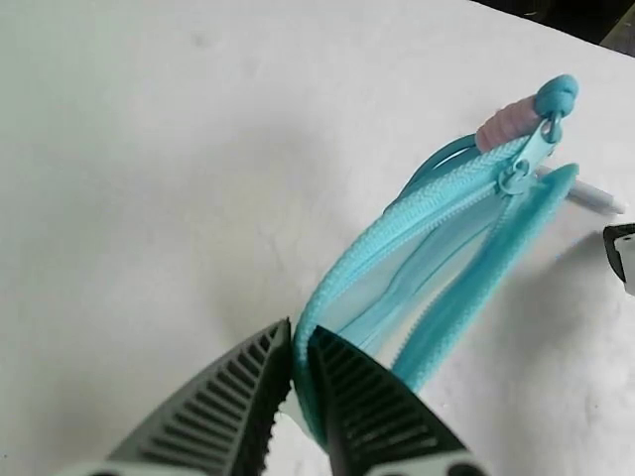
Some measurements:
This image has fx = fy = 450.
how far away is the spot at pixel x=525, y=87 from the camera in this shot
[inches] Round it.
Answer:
15 in
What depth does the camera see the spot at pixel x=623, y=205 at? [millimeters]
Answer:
359 mm
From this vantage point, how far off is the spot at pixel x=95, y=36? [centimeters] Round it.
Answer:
39 cm
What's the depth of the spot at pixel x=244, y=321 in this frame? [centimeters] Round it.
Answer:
32 cm
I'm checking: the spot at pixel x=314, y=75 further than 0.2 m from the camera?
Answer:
Yes
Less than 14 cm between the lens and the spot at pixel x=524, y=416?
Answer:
No
